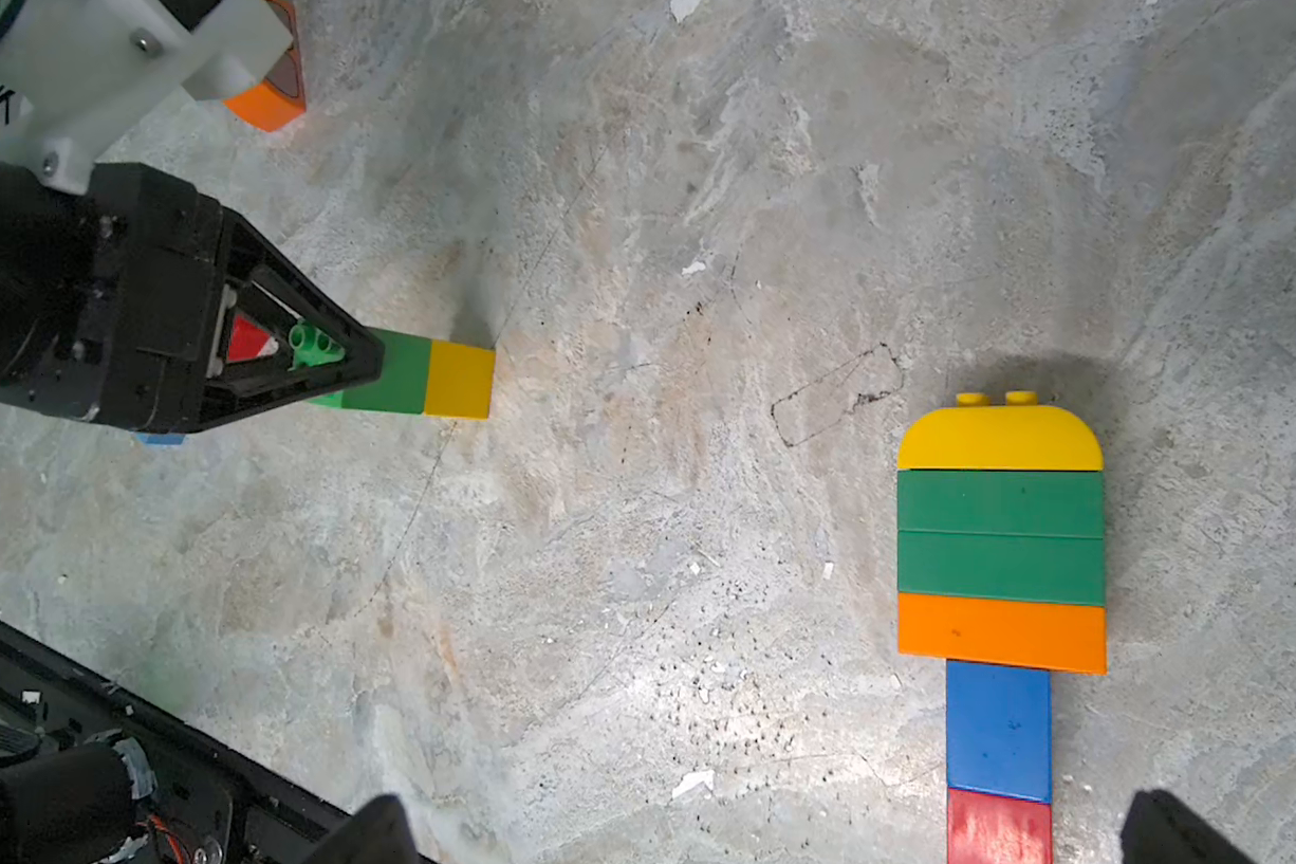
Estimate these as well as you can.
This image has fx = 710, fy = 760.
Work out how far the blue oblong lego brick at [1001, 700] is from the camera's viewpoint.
Somewhere near 23 centimeters.
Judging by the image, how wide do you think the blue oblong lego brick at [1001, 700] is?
Somewhere near 3 centimeters.
